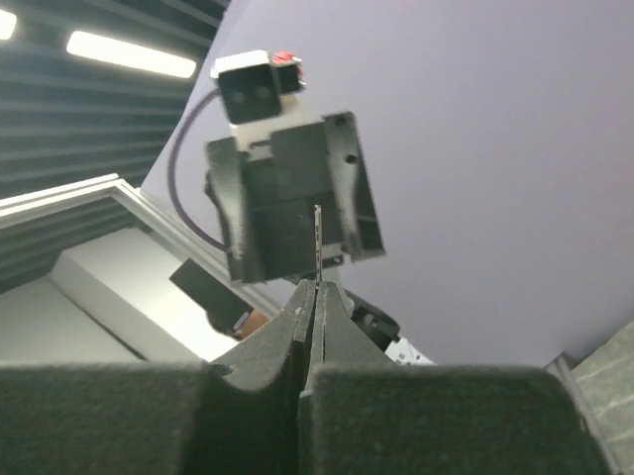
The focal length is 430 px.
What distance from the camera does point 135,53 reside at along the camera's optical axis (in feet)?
8.29

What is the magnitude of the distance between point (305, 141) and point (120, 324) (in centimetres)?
357.8

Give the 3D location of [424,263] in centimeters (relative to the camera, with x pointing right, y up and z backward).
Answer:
(20.8, -5.0, -82.1)

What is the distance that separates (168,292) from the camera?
3677mm

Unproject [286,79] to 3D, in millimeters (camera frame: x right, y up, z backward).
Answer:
(-21, 112, -304)

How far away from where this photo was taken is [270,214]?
297 millimetres

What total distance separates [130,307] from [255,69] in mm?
3440

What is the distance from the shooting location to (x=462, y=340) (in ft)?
2.77

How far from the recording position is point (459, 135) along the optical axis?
739 millimetres

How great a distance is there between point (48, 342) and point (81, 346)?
0.713 feet

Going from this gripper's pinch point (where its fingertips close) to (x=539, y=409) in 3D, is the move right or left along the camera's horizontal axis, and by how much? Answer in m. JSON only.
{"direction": "right", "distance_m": 0.016}

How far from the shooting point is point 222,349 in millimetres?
3490

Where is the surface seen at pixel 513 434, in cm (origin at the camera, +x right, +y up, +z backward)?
(1.4, -1.4, -2.9)

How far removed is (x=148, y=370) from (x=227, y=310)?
105.7 centimetres

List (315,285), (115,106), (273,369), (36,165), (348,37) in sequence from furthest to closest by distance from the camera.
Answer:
(115,106) > (36,165) > (348,37) > (315,285) > (273,369)

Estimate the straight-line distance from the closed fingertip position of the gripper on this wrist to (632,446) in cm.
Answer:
64.5

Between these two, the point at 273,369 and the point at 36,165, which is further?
the point at 36,165

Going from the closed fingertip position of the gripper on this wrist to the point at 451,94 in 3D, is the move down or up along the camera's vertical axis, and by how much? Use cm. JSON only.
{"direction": "up", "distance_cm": 26.4}

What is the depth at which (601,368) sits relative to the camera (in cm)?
69.6

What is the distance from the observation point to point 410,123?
0.76 m

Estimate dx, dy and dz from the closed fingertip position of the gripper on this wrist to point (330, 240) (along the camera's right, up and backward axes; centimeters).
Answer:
(0.9, 1.6, -14.9)

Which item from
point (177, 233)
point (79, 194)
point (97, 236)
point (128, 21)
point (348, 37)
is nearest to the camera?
point (348, 37)

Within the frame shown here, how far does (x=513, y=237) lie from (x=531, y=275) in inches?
3.14

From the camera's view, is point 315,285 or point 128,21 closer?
point 315,285

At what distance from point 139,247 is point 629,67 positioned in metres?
3.86

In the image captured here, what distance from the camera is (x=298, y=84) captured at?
0.31 m

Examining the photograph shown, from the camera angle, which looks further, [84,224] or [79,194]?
[84,224]
